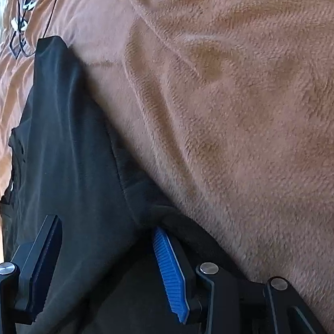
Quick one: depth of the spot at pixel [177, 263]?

88 millimeters

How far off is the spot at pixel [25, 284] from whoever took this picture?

65 millimeters

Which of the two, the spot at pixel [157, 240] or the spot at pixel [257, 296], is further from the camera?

the spot at pixel [157, 240]

